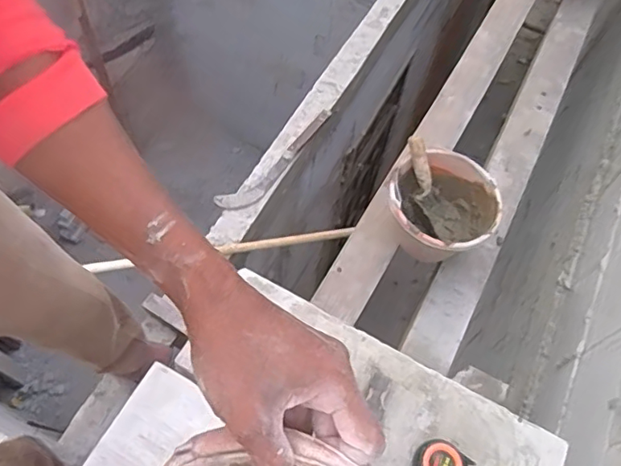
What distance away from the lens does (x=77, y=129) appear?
32.7 cm

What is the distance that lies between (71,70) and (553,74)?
5.522 ft

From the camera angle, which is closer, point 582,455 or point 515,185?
point 582,455

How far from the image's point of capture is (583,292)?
57.00 inches

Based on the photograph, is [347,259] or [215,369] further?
[347,259]

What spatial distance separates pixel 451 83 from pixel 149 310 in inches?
42.02

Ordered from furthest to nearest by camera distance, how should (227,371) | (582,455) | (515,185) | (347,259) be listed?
(515,185)
(347,259)
(582,455)
(227,371)

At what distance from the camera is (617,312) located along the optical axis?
1107 mm

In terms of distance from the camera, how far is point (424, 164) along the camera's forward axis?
4.154 ft

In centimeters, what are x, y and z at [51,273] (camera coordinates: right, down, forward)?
(-35.1, 5.5, 75.4)

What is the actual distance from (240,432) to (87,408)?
108.8 centimetres

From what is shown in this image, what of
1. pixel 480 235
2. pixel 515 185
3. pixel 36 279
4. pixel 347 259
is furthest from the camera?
pixel 515 185

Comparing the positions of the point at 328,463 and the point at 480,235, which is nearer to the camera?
the point at 328,463

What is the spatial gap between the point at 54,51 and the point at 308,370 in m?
0.24

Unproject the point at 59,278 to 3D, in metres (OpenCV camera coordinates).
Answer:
(-0.350, 0.064, 0.776)

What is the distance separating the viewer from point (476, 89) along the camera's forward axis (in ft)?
5.63

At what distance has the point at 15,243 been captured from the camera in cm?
66.0

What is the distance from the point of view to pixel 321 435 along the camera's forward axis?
1.149 ft

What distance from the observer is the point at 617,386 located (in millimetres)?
986

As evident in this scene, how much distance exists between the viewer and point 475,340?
2.34 m

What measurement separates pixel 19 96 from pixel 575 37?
1.90 m

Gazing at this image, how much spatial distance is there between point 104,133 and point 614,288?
3.825 ft

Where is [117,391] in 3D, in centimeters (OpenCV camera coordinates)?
(-44.3, 36.4, 127.1)
